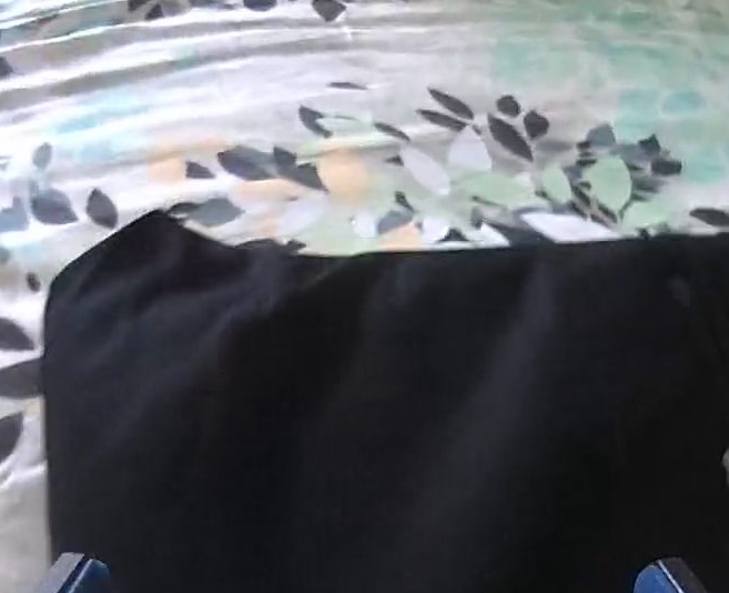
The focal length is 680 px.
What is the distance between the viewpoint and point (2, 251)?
29.5 cm

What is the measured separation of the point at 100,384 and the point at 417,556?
0.380ft

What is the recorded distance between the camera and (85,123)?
0.374m

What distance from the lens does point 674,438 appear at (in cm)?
19.1

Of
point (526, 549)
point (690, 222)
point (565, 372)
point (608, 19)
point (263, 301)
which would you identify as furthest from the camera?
point (608, 19)

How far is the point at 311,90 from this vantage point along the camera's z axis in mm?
414

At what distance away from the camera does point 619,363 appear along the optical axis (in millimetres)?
203

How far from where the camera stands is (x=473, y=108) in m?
0.418

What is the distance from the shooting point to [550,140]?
1.327 ft

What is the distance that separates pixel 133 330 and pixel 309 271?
0.207 ft

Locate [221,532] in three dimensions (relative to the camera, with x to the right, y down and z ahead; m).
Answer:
(-0.042, 0.068, 0.189)

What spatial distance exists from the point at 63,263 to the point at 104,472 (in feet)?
0.435

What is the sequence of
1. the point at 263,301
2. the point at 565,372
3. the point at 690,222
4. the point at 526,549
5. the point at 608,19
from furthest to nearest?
the point at 608,19 → the point at 690,222 → the point at 263,301 → the point at 565,372 → the point at 526,549

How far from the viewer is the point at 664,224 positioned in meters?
0.355

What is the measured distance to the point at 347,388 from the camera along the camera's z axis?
0.679ft

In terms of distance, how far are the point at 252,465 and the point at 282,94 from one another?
27.5cm

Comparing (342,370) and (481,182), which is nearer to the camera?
(342,370)

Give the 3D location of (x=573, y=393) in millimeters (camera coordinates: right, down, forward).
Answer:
(62, 28, 197)

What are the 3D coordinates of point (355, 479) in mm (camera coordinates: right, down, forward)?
(-3, 53, 194)

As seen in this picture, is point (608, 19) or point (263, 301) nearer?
point (263, 301)

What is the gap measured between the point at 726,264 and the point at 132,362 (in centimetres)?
21.1

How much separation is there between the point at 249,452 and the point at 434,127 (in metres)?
0.256

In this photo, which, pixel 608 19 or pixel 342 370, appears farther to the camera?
pixel 608 19
